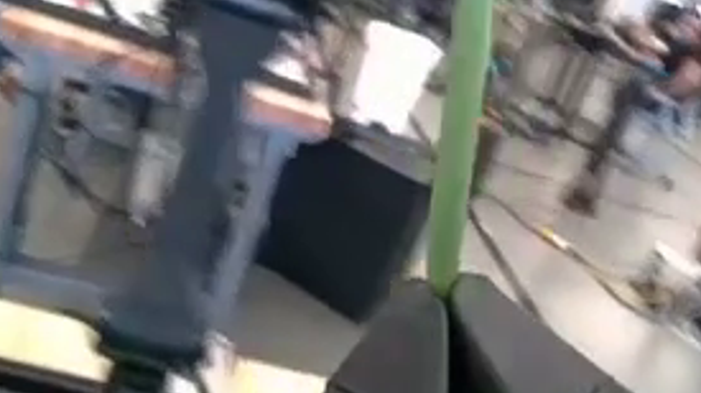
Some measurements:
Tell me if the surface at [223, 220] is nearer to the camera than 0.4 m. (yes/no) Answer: no
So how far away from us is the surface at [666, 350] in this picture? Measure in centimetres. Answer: Somewhere near 348.1 cm.
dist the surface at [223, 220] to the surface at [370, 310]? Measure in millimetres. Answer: approx 2295 mm
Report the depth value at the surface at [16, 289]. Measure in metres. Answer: Depth: 2.269 m.
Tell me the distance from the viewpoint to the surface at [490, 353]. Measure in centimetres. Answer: I'd say 8.1 cm.
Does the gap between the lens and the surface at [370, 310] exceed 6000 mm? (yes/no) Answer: no
